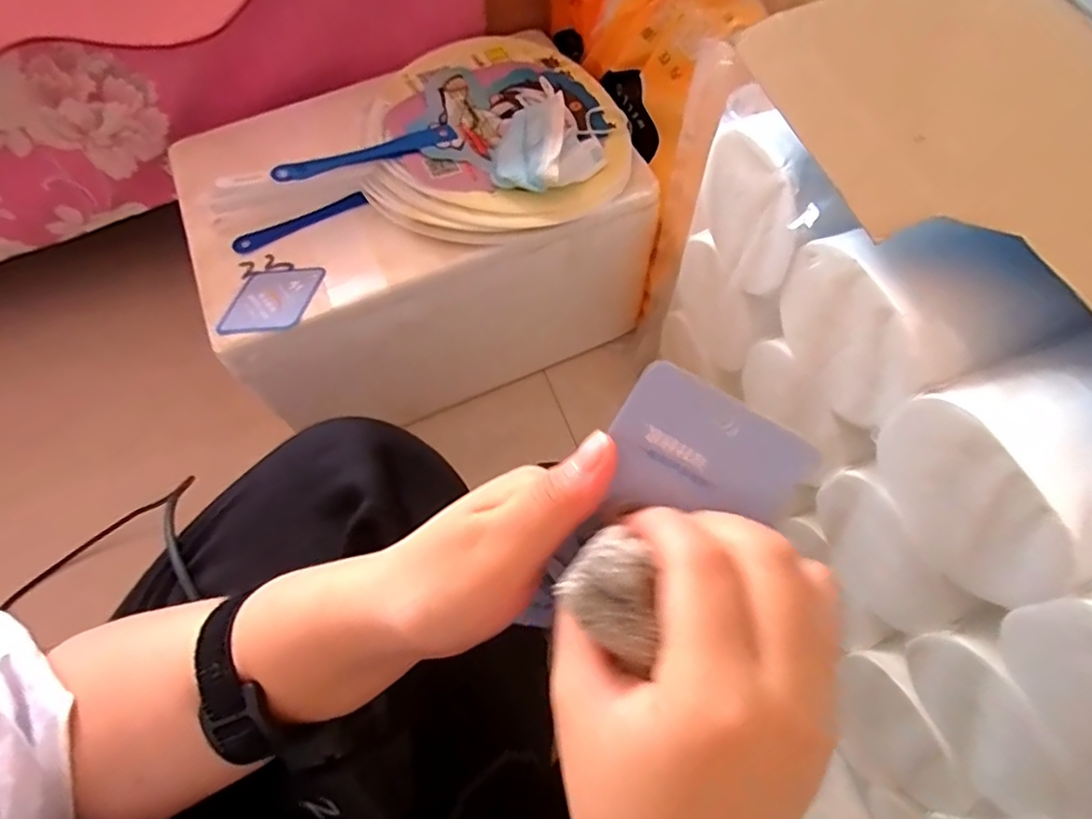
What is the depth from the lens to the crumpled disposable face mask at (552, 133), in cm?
47.1
